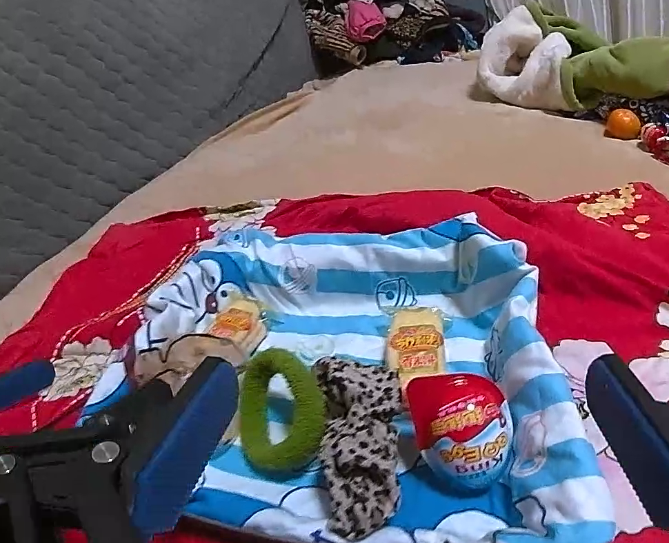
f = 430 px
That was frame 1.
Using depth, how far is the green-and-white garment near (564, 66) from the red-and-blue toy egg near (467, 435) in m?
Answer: About 0.802 meters
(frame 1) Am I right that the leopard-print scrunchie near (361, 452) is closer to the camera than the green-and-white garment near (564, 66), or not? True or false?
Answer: True
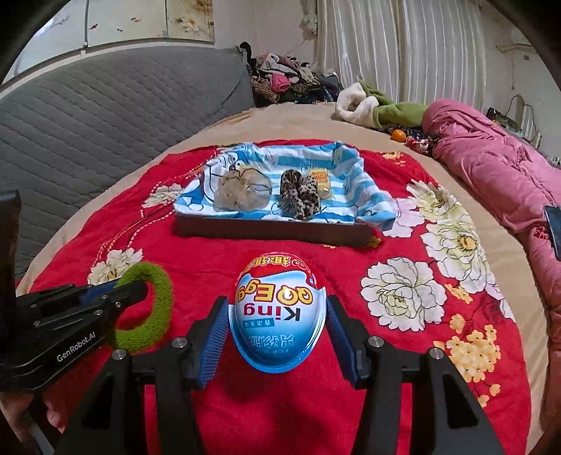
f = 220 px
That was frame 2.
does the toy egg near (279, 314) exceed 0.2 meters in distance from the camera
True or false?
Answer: False
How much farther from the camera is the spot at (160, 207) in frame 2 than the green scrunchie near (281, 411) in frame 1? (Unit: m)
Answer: 0.087 meters
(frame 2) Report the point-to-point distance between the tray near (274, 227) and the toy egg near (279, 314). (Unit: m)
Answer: About 0.218 meters
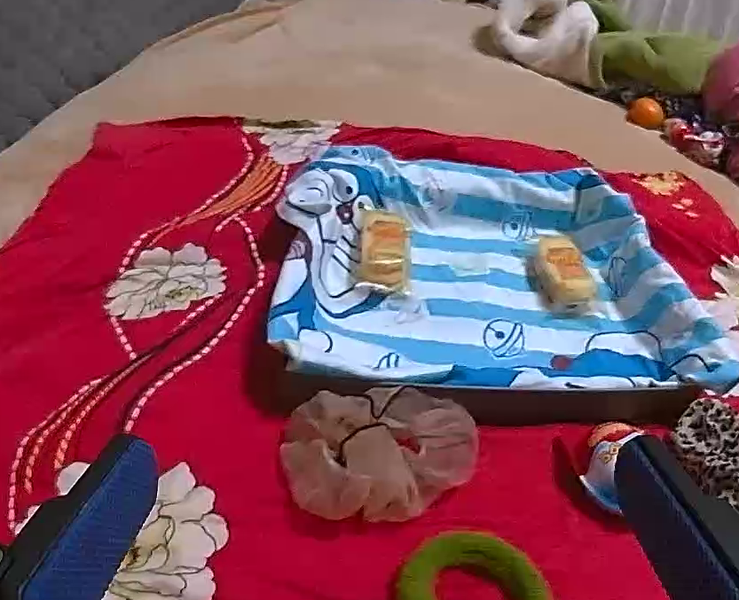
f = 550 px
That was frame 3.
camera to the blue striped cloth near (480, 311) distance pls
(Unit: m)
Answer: About 0.432 meters
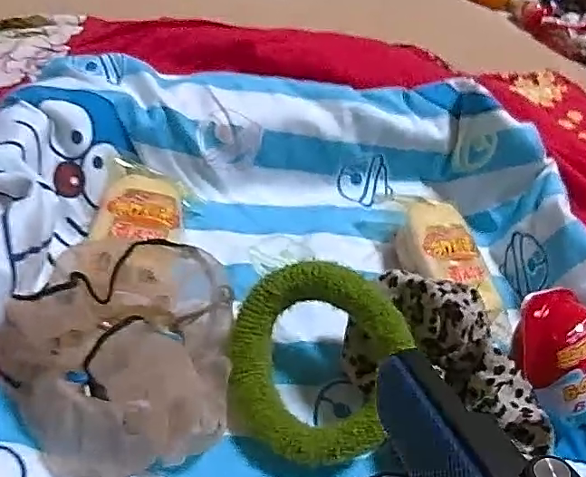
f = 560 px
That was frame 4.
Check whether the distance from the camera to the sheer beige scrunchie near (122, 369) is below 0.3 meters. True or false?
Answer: True
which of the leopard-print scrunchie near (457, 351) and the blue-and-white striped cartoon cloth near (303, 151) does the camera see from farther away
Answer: The blue-and-white striped cartoon cloth
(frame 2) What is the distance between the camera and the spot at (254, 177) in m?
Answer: About 0.365 meters
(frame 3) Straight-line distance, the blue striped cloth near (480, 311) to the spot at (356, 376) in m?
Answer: About 0.145 meters
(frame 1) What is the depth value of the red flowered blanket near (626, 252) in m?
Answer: About 0.307 meters
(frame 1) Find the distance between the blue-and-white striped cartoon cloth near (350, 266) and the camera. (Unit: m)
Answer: About 0.365 meters
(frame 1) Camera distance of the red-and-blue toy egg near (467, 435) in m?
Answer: About 0.199 meters
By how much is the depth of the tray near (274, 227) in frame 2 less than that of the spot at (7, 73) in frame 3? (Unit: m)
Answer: 0.313 meters
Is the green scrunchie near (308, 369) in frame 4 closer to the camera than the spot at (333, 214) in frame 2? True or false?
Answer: True
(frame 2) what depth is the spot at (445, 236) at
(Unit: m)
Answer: About 0.276 meters
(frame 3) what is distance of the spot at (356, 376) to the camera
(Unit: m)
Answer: About 0.330 meters
